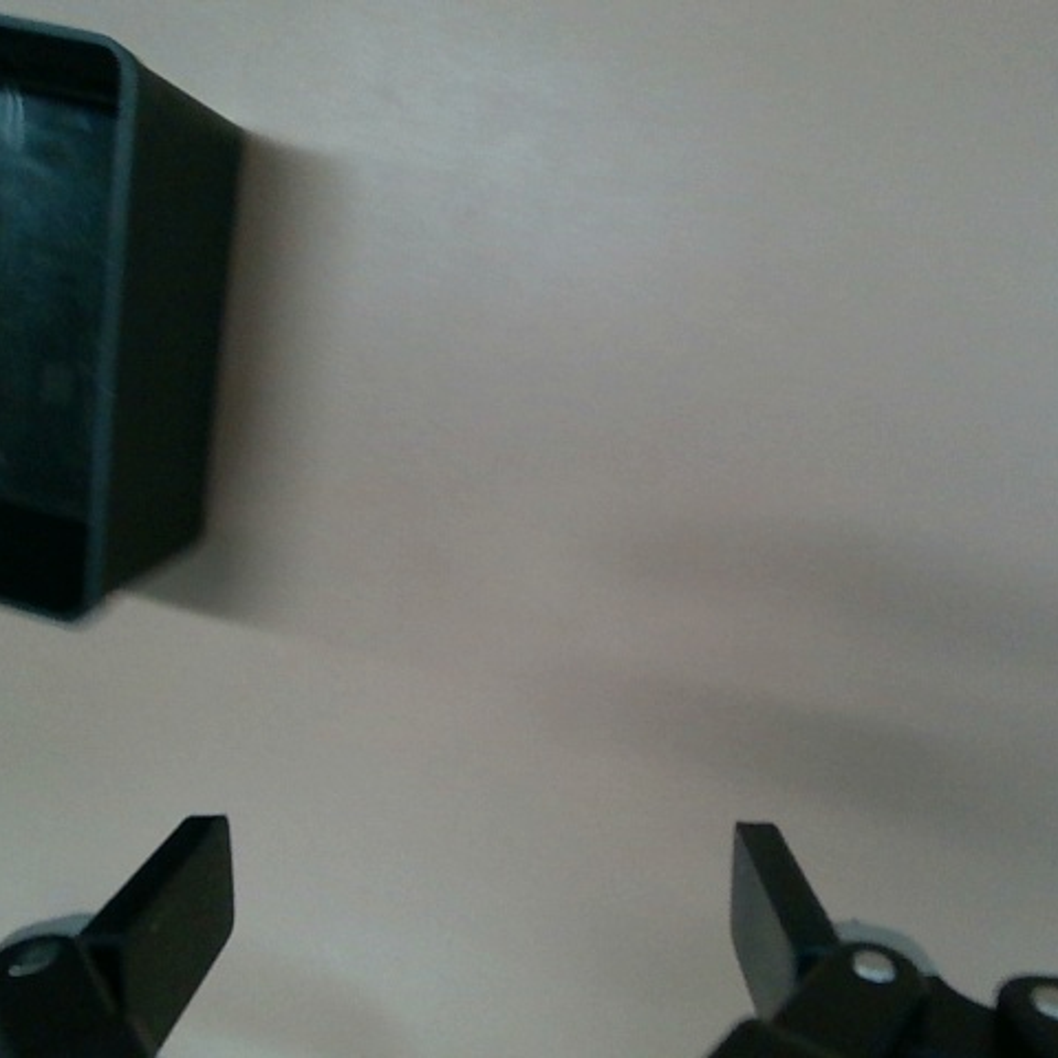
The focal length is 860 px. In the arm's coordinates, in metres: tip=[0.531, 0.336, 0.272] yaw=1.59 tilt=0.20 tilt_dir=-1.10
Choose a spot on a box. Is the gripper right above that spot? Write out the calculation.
Box: at (36, 192)
Going straight down, the gripper lands at: (619, 541)
Offset right in the image ≈ -0.301 m
Offset up in the image ≈ 0.177 m
Image right, in the arm's axes = (cos(yaw), sin(yaw)) = (cos(1.59), sin(1.59)) = (-0.019, 1.000)
Image up, in the arm's axes = (-sin(yaw), cos(yaw)) = (-1.000, -0.019)
Move = offset right * image right + offset up * image up = -0.301 * (-0.019, 1.000) + 0.177 * (-1.000, -0.019) = (-0.171, -0.304) m
Goal = tip + move = (0.531, 0.336) + (-0.171, -0.304) = (0.360, 0.032) m
Length of the move = sqrt((-0.171)^2 + (-0.304)^2) = 0.349 m
Lined up (within 0.02 m)? 0.349 >= 0.02, so no
